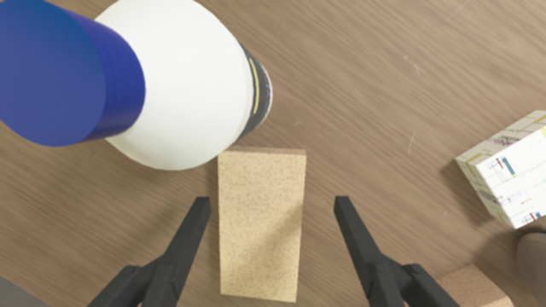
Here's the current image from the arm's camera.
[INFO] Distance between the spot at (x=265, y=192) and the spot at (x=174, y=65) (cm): 13.1
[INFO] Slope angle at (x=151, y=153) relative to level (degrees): 54
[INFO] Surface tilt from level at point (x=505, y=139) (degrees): 90
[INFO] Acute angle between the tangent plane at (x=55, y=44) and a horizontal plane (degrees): 0
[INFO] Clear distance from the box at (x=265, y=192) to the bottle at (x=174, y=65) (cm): 0.9
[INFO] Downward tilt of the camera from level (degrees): 76
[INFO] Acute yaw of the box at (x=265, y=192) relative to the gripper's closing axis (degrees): 88
